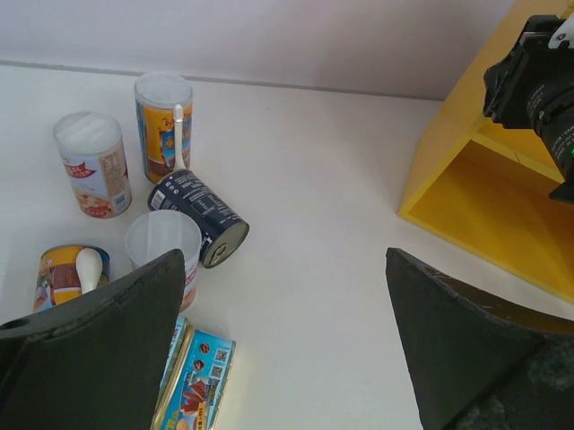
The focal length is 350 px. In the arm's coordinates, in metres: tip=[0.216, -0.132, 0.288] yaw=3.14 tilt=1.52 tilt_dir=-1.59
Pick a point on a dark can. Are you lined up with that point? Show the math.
Dark can: at (180, 192)
Going straight down, the gripper lands at: (227, 377)
Error right in the image ≈ -0.077 m
Error up in the image ≈ 0.196 m
Image right, in the arm's axes = (cos(yaw), sin(yaw)) = (cos(3.14), sin(3.14)) = (-1.000, 0.002)
Image up, in the arm's axes = (-sin(yaw), cos(yaw)) = (-0.002, -1.000)
Move = error right * image right + error up * image up = -0.077 * (-1.000, 0.002) + 0.196 * (-0.002, -1.000) = (0.077, -0.196) m
New position = tip + move = (0.216, -0.132) + (0.077, -0.196) = (0.293, -0.328) m
Length of the move = sqrt(0.077^2 + (-0.196)^2) = 0.211 m
Lined up (within 0.02 m)? 0.211 >= 0.02, so no
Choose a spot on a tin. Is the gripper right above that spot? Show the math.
Tin: at (58, 286)
Going straight down, the gripper lands at: (227, 377)
Error right in the image ≈ -0.167 m
Error up in the image ≈ 0.069 m
Image right, in the arm's axes = (cos(yaw), sin(yaw)) = (cos(3.14), sin(3.14)) = (-1.000, 0.002)
Image up, in the arm's axes = (-sin(yaw), cos(yaw)) = (-0.002, -1.000)
Move = error right * image right + error up * image up = -0.167 * (-1.000, 0.002) + 0.069 * (-0.002, -1.000) = (0.167, -0.069) m
New position = tip + move = (0.216, -0.132) + (0.167, -0.069) = (0.383, -0.201) m
Length of the move = sqrt(0.167^2 + (-0.069)^2) = 0.181 m
Lined up (within 0.02 m)? 0.181 >= 0.02, so no
